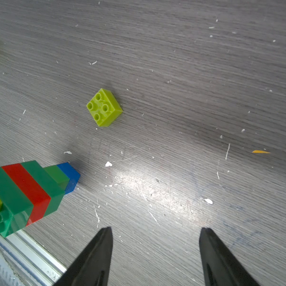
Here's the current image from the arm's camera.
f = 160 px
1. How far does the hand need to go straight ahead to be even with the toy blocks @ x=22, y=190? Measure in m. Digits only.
0.071
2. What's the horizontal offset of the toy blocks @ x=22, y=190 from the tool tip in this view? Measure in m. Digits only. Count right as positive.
-0.150
